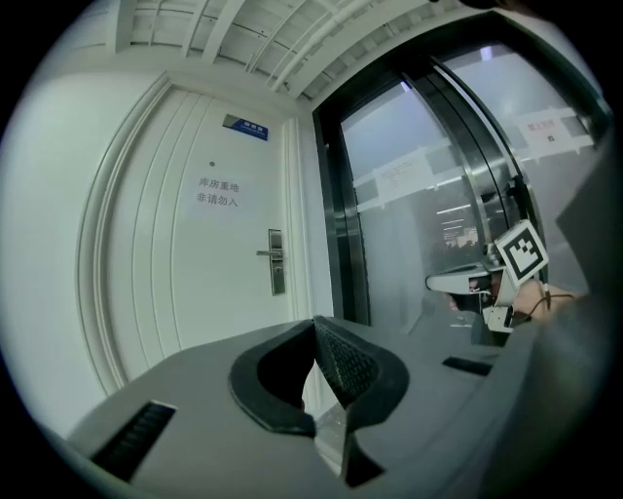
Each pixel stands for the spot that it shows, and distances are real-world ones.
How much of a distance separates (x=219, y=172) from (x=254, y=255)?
17.63 inches

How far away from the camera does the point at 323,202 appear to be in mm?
1021

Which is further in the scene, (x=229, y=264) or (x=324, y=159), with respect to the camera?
(x=324, y=159)

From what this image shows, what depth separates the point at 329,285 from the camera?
3.014ft

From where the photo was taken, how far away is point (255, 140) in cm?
74.8

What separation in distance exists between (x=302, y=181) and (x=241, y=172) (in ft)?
1.212

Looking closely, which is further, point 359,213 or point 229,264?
point 359,213

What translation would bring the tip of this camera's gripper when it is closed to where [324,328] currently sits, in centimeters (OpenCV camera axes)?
(-0.1, 0.0, -2.1)

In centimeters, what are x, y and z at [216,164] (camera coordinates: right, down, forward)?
(-47.7, -41.1, 58.4)

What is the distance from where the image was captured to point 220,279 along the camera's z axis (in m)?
0.541

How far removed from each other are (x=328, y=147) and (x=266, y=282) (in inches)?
44.92

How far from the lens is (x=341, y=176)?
3.482ft

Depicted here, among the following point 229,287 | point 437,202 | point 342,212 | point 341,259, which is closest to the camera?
point 229,287

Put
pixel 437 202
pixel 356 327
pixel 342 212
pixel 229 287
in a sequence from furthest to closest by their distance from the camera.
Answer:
pixel 342 212 > pixel 437 202 > pixel 229 287 > pixel 356 327

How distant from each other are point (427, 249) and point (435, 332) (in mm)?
448

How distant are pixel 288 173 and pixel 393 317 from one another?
1.070 metres

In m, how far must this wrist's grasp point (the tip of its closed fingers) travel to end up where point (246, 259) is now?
0.611

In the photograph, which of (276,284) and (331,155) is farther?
(331,155)

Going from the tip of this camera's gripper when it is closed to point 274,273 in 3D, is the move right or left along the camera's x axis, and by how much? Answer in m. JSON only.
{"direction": "left", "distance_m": 0.201}

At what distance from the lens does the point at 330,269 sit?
37.07 inches

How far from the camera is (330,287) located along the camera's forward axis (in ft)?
3.023

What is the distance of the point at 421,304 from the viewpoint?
0.651 meters

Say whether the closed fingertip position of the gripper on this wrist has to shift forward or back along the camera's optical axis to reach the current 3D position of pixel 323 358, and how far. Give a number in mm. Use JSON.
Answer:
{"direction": "back", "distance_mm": 22}

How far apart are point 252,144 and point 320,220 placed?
644 mm

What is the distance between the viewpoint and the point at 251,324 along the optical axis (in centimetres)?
58.7

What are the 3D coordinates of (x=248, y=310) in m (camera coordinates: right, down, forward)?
(-0.291, 0.280, 0.593)

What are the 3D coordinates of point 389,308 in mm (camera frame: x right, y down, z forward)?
(450, 360, 776)
